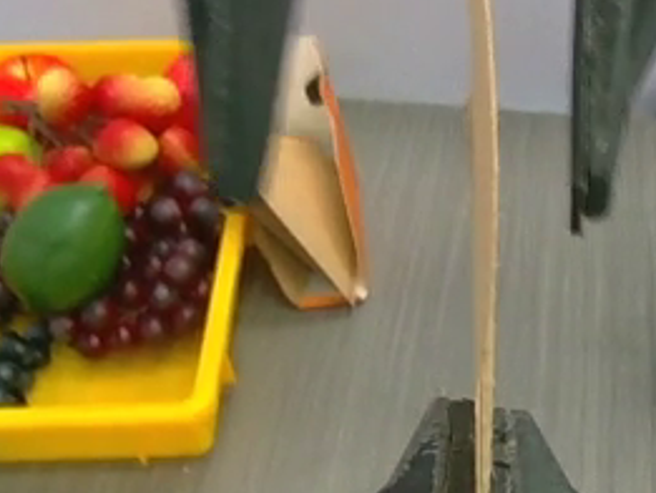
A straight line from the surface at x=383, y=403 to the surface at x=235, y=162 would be 48.6 centimeters long.
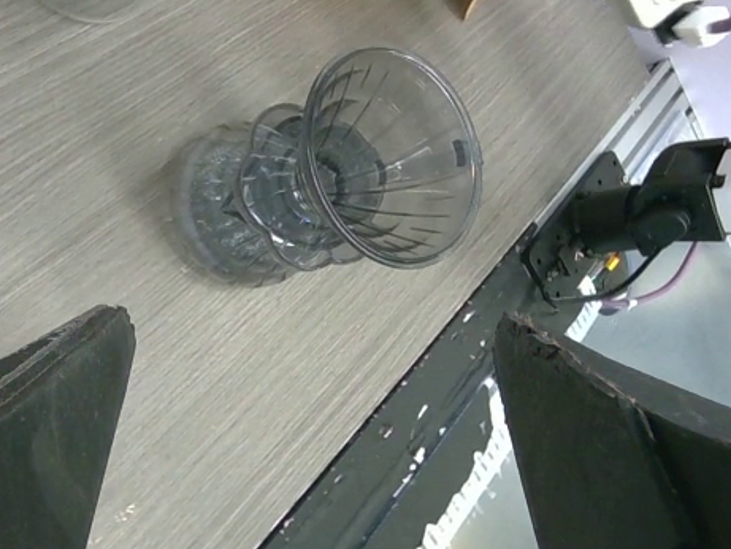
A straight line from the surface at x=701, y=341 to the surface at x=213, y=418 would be 64.0 centimeters long.
